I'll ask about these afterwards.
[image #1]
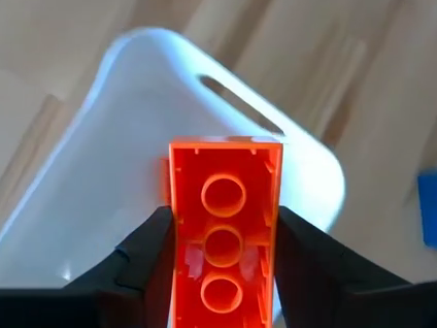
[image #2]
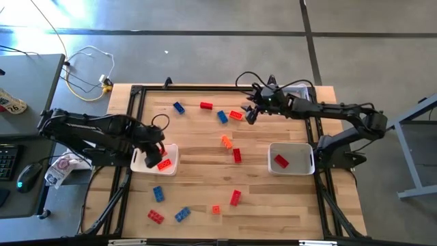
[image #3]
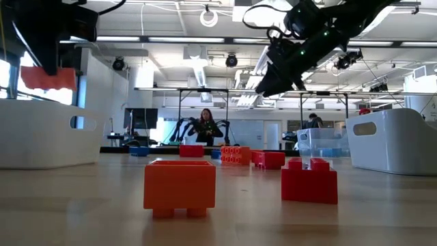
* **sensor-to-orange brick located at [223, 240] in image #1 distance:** 0.10 m
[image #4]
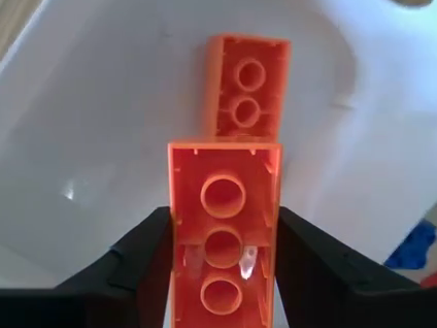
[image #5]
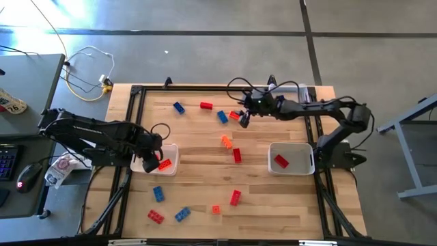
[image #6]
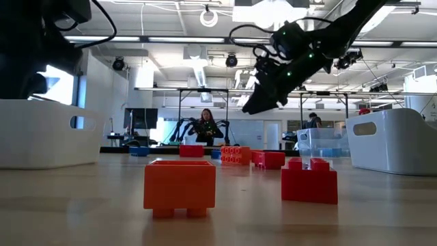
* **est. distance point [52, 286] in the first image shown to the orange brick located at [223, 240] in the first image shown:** 0.16 m
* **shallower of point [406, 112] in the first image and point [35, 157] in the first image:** point [35, 157] in the first image
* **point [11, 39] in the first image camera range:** 0.19 m
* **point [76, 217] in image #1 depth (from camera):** 0.21 m
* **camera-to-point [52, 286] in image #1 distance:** 0.21 m
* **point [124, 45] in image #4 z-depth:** 0.15 m
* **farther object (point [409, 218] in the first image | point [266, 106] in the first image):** point [409, 218] in the first image
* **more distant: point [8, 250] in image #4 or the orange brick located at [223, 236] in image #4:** point [8, 250] in image #4
